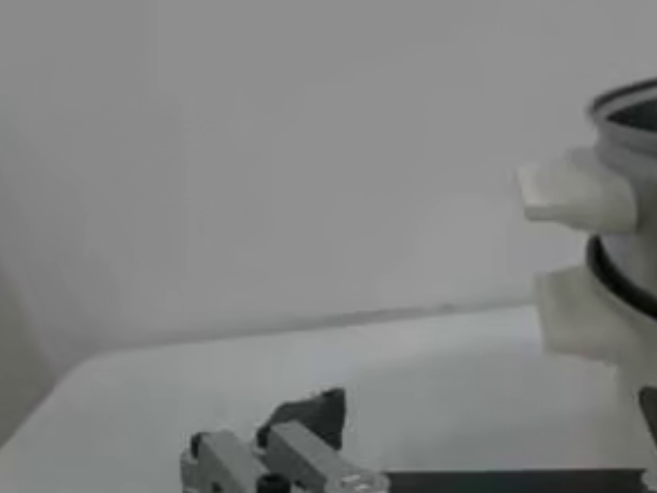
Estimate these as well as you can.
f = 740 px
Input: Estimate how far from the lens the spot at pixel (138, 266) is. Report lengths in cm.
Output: 70.7
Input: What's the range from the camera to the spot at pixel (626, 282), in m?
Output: 0.295
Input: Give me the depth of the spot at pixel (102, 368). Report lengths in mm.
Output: 684
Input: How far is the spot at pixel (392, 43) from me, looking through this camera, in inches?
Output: 24.4
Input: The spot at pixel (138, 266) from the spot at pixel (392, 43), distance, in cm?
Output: 30.4
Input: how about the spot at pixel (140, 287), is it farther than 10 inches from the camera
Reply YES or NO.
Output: YES
